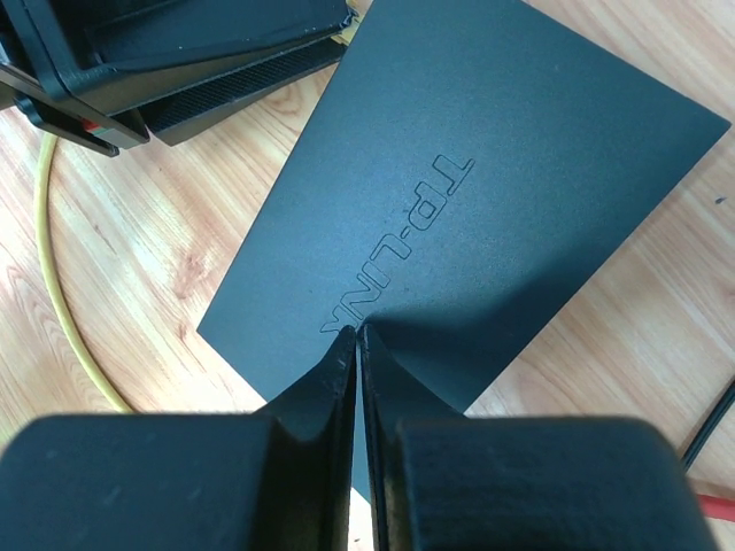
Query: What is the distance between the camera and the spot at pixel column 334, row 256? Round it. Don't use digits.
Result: fifteen centimetres
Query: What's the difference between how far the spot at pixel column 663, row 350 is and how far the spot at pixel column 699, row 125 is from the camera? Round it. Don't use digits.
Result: three centimetres
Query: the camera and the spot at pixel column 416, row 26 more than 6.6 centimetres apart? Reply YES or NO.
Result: YES
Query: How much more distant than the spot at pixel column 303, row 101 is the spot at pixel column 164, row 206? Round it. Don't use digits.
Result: four centimetres
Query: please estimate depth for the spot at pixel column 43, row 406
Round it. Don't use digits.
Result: twenty-nine centimetres
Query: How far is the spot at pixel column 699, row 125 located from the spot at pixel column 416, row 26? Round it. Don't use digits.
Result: eight centimetres
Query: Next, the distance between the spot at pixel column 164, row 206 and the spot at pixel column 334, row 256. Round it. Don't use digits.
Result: eleven centimetres
